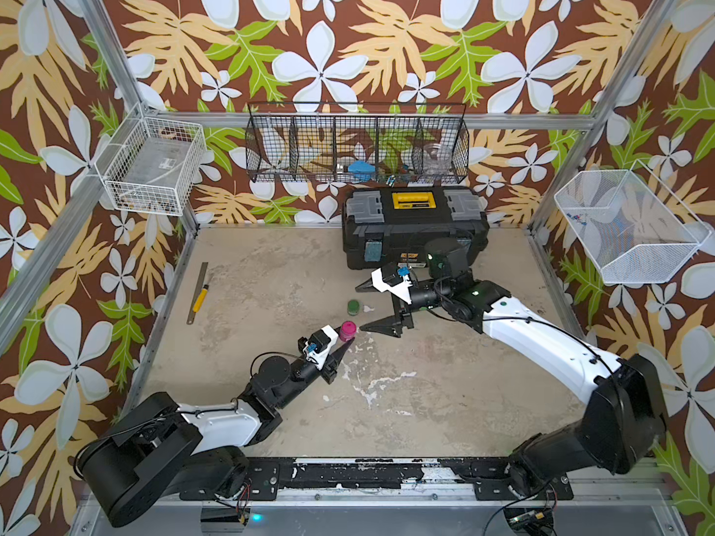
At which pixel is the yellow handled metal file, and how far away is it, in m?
(202, 290), 1.056 m
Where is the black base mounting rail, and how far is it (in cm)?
(489, 478), 75.7 cm
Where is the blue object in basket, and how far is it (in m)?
(364, 171), 0.959 m
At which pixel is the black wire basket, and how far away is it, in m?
(337, 143), 0.991 m
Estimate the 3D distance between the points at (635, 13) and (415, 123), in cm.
50.9
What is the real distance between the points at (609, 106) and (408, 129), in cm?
50.6
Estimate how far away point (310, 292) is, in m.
1.062
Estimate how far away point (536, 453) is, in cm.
62.1
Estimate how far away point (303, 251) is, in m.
1.171
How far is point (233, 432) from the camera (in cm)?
57.4
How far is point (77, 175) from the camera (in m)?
0.730
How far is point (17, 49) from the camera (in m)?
0.599
